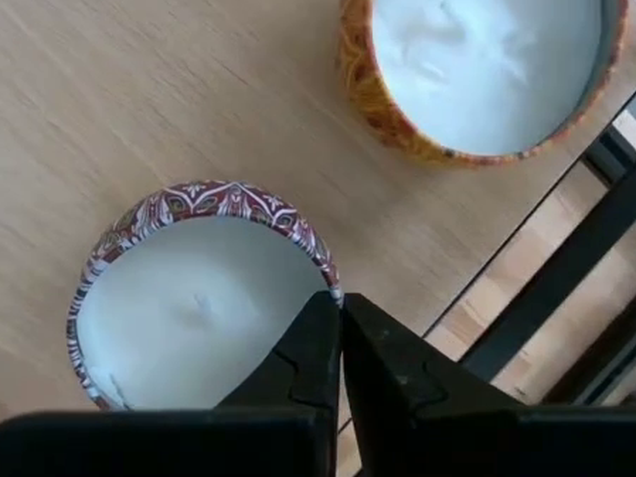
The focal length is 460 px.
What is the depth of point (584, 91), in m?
0.102
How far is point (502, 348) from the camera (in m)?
0.110
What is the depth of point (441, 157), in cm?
9.9
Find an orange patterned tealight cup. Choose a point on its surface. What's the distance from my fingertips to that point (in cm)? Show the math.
Where the fingertips would meet: at (345, 309), depth ≈ 10.9 cm
Orange patterned tealight cup: at (478, 54), depth ≈ 10.3 cm
Forward = object depth - fingertip depth = 10.3 - 10.9 = -0.6 cm
Right of the fingertips ≈ 2.9 cm
Down from the fingertips ≈ -5.9 cm
Straight-line distance = √(forward² + right² + down²) = √((-0.6)² + 2.9² + (-5.9)²) = 6.6 cm
